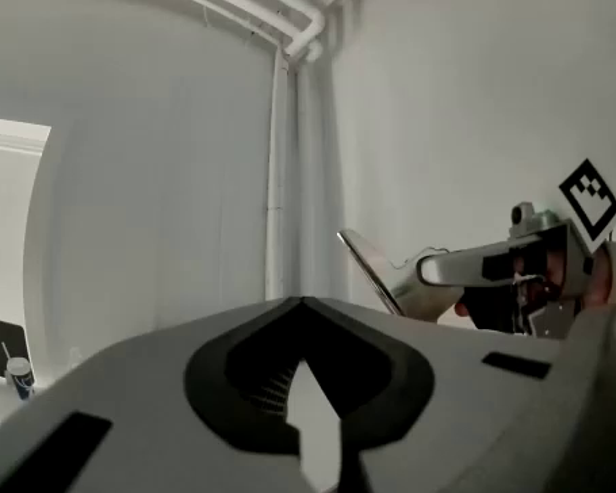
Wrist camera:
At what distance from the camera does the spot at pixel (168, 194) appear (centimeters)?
That's 75.5cm.
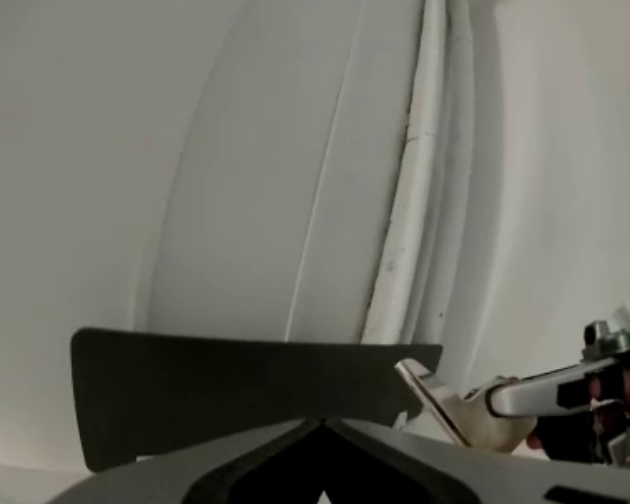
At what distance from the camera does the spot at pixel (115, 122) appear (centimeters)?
That's 33.3cm.
